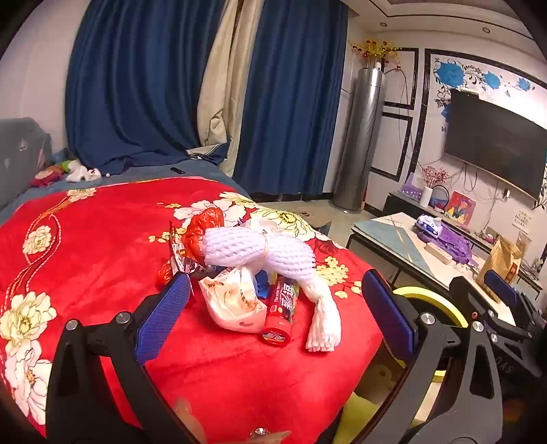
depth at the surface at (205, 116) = 57 inches.
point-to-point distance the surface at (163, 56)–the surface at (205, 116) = 26 inches.
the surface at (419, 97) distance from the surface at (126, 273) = 109 inches.
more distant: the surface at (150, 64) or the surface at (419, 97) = The surface at (419, 97).
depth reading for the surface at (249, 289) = 9 inches.
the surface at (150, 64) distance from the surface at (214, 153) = 37 inches.
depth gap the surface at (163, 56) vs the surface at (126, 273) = 34 inches.
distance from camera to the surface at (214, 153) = 60 inches.
